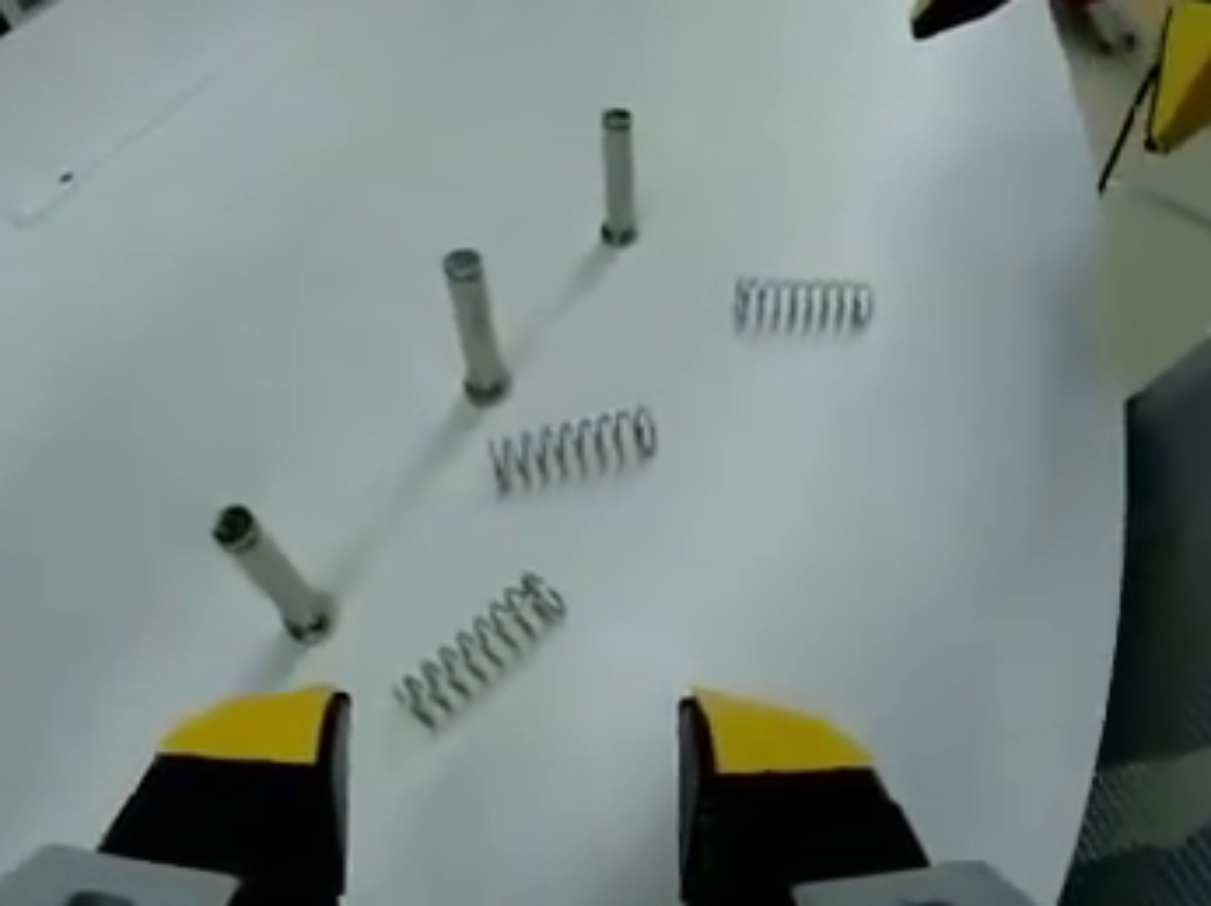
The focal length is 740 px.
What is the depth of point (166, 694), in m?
0.19
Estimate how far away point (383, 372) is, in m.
0.27
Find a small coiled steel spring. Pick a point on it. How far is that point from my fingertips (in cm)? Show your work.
Where the fingertips would meet: at (548, 709), depth ≈ 11.6 cm
Small coiled steel spring: at (603, 442), depth ≈ 23.9 cm
Ahead = object depth - fingertip depth = 23.9 - 11.6 = 12.3 cm
Right of the fingertips ≈ 2.1 cm
Down from the fingertips ≈ -3.3 cm
Total distance = sqrt(ahead^2 + right^2 + down^2) = sqrt(12.3^2 + 2.1^2 + (-3.3)^2) = 12.9 cm
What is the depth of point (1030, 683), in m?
0.16
